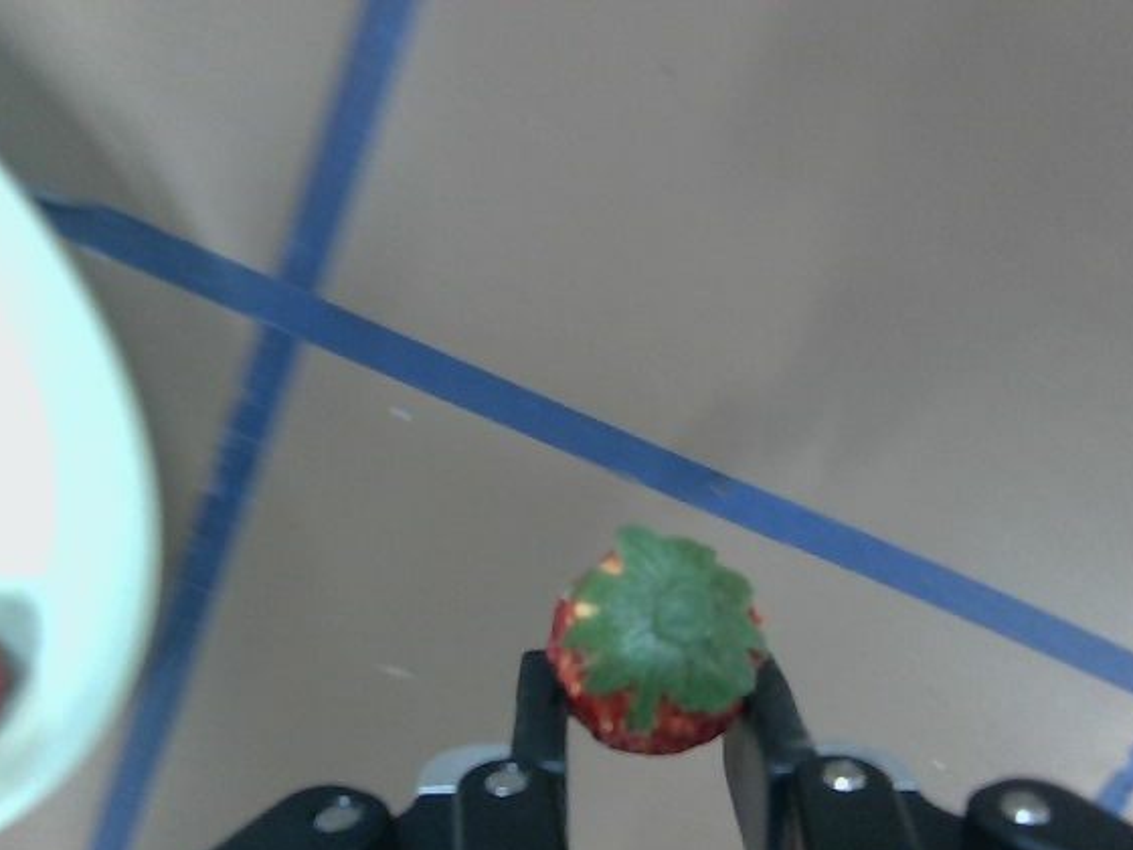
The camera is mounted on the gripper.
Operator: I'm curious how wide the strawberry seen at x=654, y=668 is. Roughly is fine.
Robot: 30 millimetres
